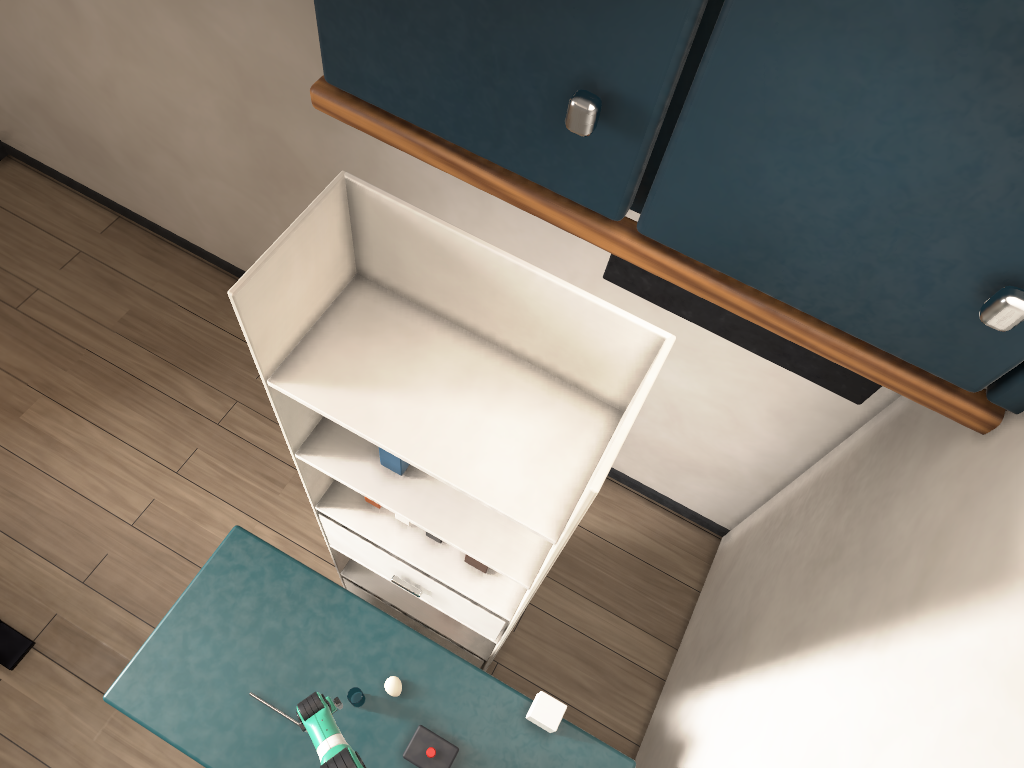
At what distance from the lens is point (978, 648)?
1.209 m

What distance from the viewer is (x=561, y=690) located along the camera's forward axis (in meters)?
2.986

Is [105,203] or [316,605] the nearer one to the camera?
[316,605]

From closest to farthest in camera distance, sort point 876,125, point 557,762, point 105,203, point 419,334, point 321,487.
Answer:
point 876,125
point 419,334
point 321,487
point 557,762
point 105,203

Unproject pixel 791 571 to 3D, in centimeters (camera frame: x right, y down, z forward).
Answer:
(86.8, 58.2, 225.2)

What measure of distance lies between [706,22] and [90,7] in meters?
2.399

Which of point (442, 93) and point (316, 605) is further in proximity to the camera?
point (316, 605)

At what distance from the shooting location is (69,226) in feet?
12.450

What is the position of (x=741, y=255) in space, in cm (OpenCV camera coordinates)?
(47.0, -26.3, 148.6)

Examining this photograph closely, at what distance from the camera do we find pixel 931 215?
1219 mm

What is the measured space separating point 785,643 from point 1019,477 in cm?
87.9

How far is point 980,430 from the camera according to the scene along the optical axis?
1540 millimetres

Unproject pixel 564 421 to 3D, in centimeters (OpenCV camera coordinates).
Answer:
(10.3, 7.3, 141.9)

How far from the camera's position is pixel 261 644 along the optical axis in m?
2.257

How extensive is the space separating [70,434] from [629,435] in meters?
2.494

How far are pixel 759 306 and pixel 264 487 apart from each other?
2.430m

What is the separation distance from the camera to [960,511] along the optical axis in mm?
1481

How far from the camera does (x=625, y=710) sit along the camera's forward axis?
117.21 inches

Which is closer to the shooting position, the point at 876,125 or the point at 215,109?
the point at 876,125

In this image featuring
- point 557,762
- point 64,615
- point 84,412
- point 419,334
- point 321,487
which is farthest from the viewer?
point 84,412

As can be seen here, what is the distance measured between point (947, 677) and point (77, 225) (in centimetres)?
418.1

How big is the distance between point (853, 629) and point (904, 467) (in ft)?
1.472

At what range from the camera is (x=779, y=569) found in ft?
7.775
